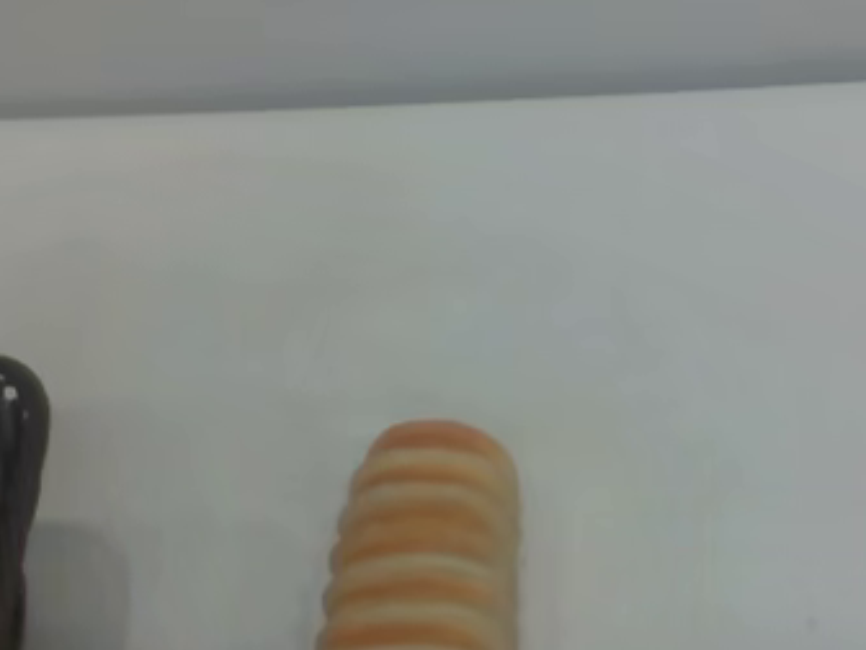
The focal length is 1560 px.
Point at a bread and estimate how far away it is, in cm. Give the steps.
Location: (416, 612)
Edge pixels: (324, 615), (519, 628)
Apparent size = sqrt((519 - 324)**2 + (628 - 615)**2) = 195 px
Real size ~ 6.4 cm
Distance = focal length * real size / apparent size = 1560 * 6.4 / 195 = 51.2 cm
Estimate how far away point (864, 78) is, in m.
0.761
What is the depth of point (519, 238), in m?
0.670
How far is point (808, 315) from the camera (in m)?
0.622
